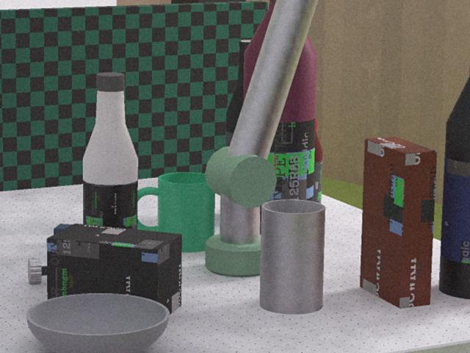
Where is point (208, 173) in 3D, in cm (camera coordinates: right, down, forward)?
(-3.0, -0.4, 177.6)

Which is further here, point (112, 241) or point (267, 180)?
point (267, 180)

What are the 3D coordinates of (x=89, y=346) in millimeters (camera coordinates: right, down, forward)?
(-133, 155, 1424)

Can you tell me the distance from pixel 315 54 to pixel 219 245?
0.27 m

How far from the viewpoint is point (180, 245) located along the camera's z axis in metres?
1.62

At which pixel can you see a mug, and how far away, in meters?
[292,257], 1.609 meters

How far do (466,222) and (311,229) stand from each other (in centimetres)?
18.2

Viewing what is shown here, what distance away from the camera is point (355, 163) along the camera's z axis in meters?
6.00

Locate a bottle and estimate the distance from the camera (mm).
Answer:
(110, 161), 1680 mm

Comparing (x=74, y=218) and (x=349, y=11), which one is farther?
(x=349, y=11)

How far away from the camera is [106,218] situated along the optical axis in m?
1.69

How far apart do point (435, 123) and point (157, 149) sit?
351.0 cm

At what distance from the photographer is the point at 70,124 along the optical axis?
7.210 feet

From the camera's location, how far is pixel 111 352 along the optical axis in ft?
4.71

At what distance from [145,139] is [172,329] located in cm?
72.6

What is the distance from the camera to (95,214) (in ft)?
5.56

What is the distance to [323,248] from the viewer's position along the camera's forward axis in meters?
1.63

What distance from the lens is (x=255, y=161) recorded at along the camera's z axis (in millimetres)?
1737

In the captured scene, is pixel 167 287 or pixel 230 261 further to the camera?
pixel 230 261
